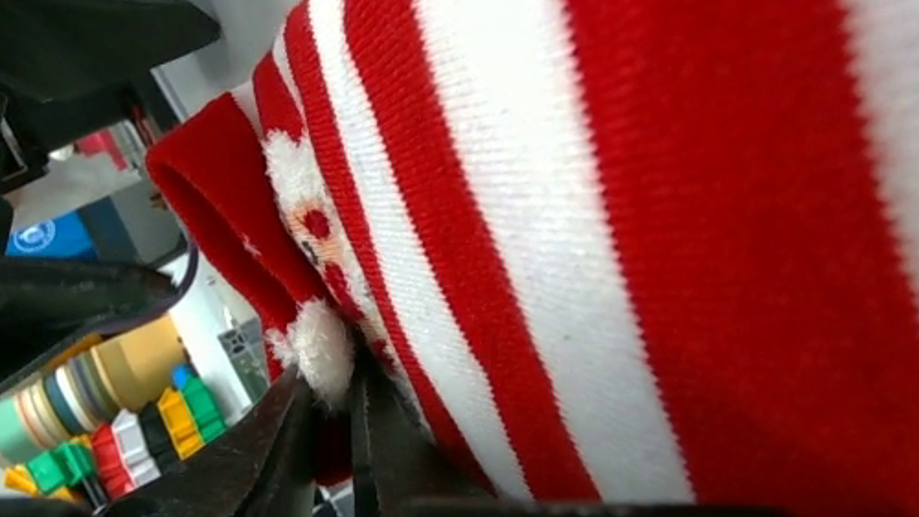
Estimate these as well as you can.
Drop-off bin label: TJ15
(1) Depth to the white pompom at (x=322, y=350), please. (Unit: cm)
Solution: 12.5
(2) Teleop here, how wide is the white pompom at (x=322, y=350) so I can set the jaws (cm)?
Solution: 1.1
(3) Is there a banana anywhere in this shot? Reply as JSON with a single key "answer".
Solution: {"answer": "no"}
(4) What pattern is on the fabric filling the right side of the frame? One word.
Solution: Striped
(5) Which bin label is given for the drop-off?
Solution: Bin TJ15
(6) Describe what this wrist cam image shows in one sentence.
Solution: A close-up of a red and white knitted Christmas item with a Santa face and a fluffy white pompom near dark gripper fingers, with rolls of tape and colorful plastic pieces in the background.
